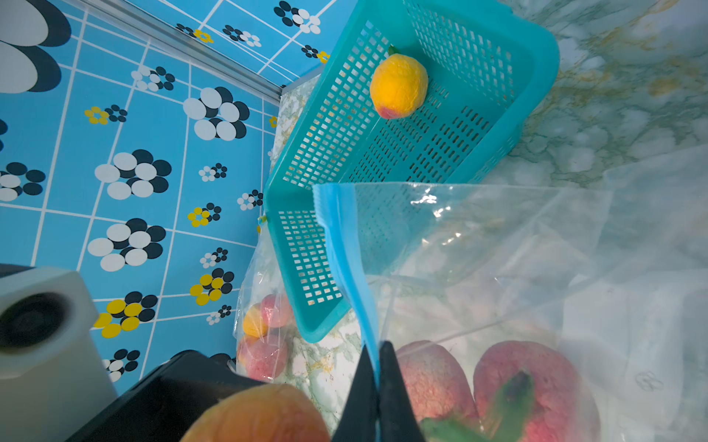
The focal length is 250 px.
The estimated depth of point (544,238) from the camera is 9.2 inches.
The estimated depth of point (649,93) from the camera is 7.9 inches.
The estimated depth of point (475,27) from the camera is 8.1 inches.
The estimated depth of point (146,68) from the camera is 20.4 inches.
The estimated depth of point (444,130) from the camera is 12.7 inches.
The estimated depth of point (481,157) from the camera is 7.2 inches.
